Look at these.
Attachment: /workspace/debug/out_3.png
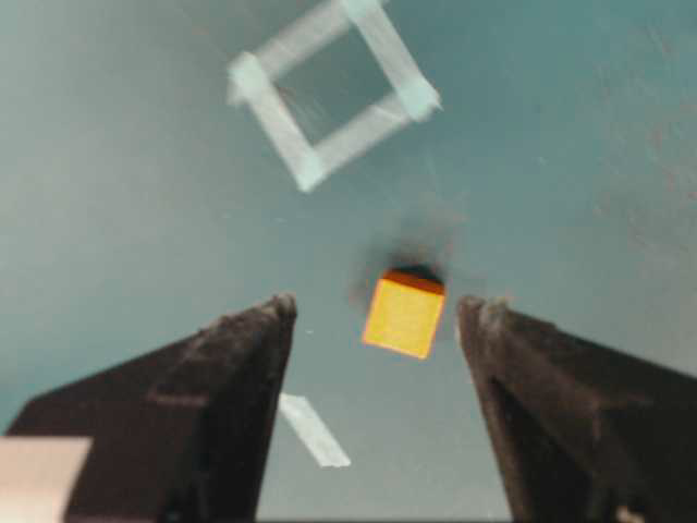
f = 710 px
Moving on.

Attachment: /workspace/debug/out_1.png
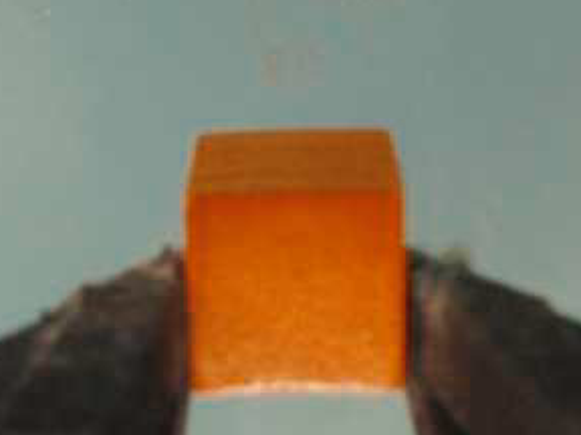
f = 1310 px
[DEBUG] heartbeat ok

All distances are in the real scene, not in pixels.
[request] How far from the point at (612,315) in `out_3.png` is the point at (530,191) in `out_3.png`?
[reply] It's about 6.1 centimeters.
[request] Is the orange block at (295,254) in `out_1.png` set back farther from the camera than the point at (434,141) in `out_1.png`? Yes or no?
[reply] no
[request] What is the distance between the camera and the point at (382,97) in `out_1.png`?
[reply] 37.6 centimeters from the camera.
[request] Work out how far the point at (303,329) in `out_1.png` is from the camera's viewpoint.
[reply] Looks like 13.7 centimeters.
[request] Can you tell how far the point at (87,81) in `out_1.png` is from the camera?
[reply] About 38.1 centimeters.
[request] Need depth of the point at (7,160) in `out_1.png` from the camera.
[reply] Looks like 39.3 centimeters.
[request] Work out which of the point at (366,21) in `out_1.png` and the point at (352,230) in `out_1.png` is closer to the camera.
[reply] It's the point at (352,230) in `out_1.png`.
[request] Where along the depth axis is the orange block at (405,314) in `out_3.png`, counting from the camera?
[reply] 27.9 centimeters, roughly.
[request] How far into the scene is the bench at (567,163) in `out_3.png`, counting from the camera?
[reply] It's roughly 28.0 centimeters from the lens.
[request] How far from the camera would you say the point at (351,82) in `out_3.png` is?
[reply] Around 28.6 centimeters.
